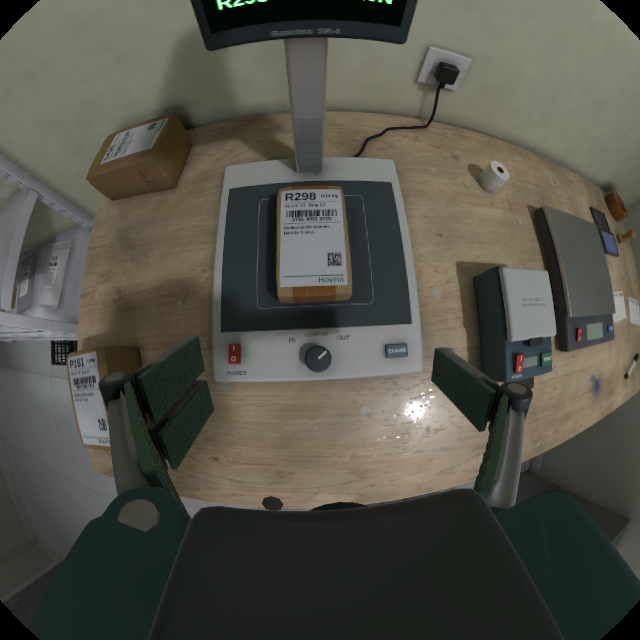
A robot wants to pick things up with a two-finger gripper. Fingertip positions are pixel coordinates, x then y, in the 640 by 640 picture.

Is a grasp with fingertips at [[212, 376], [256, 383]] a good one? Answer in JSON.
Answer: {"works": false, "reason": "misses"}

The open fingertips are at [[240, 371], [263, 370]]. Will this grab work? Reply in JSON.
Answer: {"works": false, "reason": "misses"}

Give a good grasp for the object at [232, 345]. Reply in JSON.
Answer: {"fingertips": [[221, 353], [250, 353]]}

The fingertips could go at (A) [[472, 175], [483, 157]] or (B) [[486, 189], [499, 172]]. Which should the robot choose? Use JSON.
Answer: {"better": "B", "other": "slips"}

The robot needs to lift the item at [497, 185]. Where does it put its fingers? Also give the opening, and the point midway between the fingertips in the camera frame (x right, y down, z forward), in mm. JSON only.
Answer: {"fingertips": [[479, 166], [503, 191]], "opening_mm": 65, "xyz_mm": [323, -266, 355]}

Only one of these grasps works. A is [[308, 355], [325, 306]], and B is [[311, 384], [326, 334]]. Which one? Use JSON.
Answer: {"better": "B", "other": "finger_hits_object"}

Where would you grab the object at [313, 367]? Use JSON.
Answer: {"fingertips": [[297, 362], [339, 355]]}

